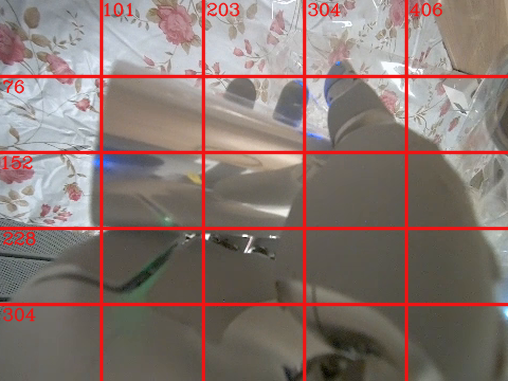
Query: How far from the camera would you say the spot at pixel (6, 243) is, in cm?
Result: about 111.6 cm
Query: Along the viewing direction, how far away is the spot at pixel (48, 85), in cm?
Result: about 43.2 cm
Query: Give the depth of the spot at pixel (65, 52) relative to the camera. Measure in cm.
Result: about 41.2 cm
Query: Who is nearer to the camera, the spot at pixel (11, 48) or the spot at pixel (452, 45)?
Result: the spot at pixel (11, 48)
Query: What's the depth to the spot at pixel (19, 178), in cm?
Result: about 51.8 cm
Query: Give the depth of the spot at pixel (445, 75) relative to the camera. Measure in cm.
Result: about 61.2 cm
